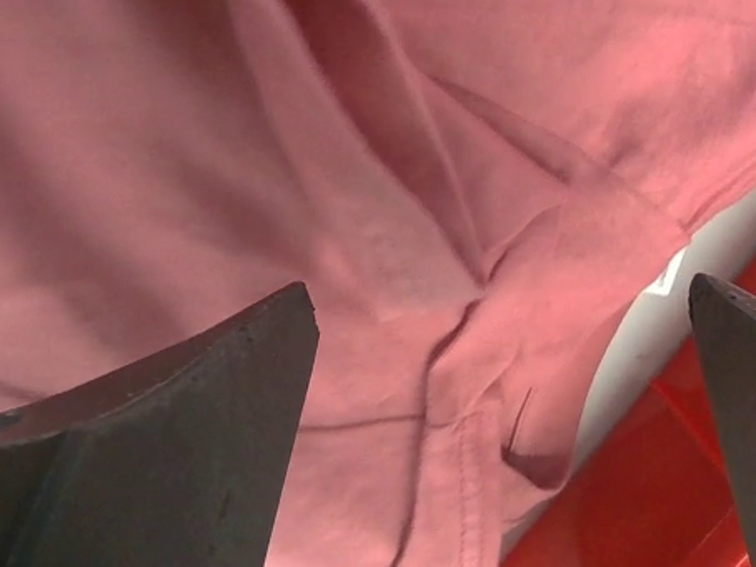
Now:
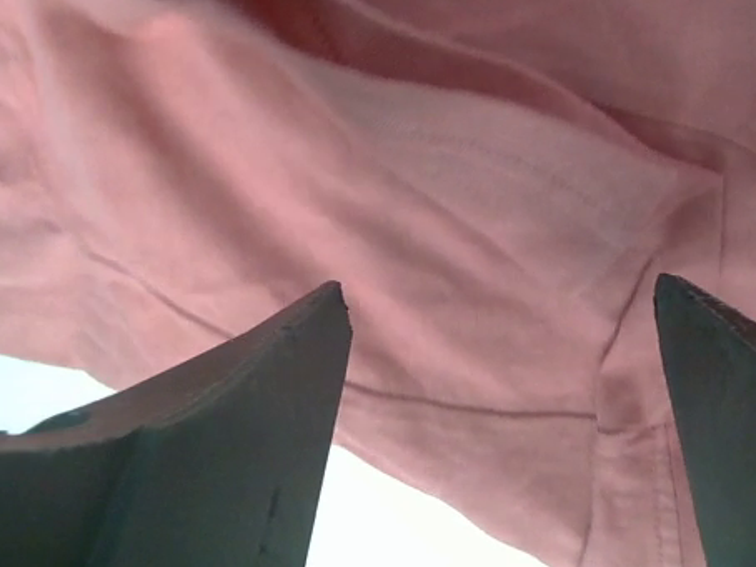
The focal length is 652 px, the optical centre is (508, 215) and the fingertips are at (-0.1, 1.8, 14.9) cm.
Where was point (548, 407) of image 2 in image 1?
[371, 415]
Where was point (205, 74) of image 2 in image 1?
out of view
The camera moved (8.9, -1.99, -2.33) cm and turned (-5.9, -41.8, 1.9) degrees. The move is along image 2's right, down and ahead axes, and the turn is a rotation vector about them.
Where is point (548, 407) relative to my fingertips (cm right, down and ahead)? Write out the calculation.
In image 1: (371, 415)
Lens distortion: small
Corrected for the turn = (371, 415) rotated by (5.9, 41.8, -1.9) degrees = (887, 358)
Disparity in x = 887 − 548 = 339 px
Pixels from centre = 887 − 508 = 379 px
Depth = (focal length × move right − pixels from centre × move ahead) / disparity = (652 × 8.9 − 379 × (-2.33)) / 339 = (5802.8 − (-883.07)) / 339 = 6685.87 / 339 = 19.7 cm
Right of the camera = (x − centre x) × depth / focal length = (548 − 508) × 19.7 / 652 = 1.2 cm
Down from the camera = (y − centre y) × depth / focal length = (407 − 215) × 19.7 / 652 = 5.8 cm
From the fingertips = (right, down, depth) − fingertips = (1.2, 5.8, 19.7) − (-0.1, 1.8, 14.9) = (1.3, 4.0, 4.8) cm
If I closed now, would that point be between the fingertips? no
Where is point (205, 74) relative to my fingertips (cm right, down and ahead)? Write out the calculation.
In image 1: out of view, so can't triangulate
Depth by eye ≈ 15.6 cm
Right of the camera = (x − centre x) × depth / focal length = (205 − 508) × 15.6 / 652 = -7.2 cm
Down from the camera = (y − centre y) × depth / focal length = (74 − 215) × 15.6 / 652 = -3.4 cm
From the fingertips = (right, down, depth) − fingertips = (-7.2, -3.4, 15.6) − (-0.1, 1.8, 14.9) = (-7.1, -5.2, 0.7) cm
If I closed now, would that point be between the fingertips? no
